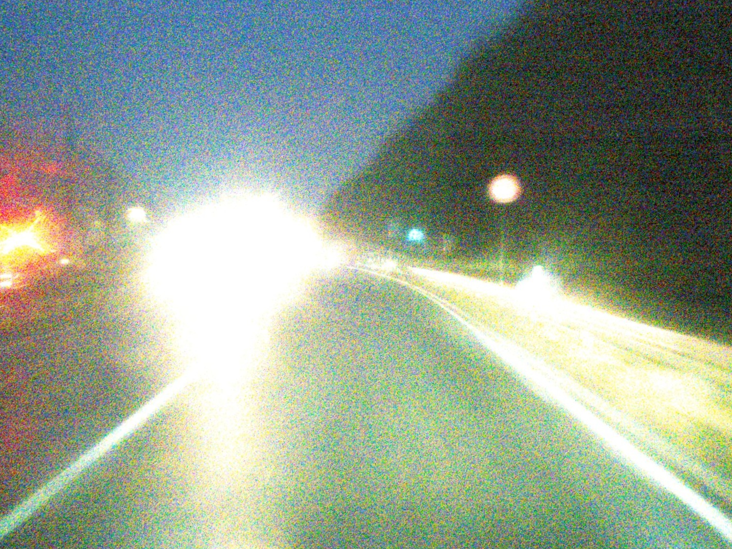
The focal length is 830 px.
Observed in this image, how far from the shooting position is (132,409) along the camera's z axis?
8338 mm

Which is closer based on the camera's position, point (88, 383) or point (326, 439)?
point (326, 439)

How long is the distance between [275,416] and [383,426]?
1.19m

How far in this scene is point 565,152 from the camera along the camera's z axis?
61.1ft

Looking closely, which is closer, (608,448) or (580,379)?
(608,448)

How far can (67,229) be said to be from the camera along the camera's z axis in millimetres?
49499

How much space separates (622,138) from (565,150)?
218 centimetres

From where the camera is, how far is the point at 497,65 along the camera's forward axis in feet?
61.2

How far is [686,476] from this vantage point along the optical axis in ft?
19.1

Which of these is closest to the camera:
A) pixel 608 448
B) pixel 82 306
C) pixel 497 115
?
pixel 608 448

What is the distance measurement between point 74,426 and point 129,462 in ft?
4.48

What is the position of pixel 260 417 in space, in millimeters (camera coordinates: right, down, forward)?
(-965, 1256, 7694)

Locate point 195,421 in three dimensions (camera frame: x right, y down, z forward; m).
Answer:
(-1.57, 1.29, 7.71)

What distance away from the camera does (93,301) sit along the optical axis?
84.5 feet

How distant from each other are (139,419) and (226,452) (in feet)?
4.92

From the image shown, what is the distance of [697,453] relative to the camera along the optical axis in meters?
6.07

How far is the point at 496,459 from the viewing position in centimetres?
625

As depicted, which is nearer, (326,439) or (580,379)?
(326,439)

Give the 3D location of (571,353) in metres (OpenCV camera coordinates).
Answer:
(2.73, 1.00, 10.84)

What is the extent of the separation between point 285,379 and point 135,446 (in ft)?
12.5

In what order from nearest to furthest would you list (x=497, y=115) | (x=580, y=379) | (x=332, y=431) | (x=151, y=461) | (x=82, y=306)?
(x=151, y=461), (x=332, y=431), (x=580, y=379), (x=497, y=115), (x=82, y=306)

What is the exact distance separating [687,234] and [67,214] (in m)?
38.8

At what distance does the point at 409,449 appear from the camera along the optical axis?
6.84m
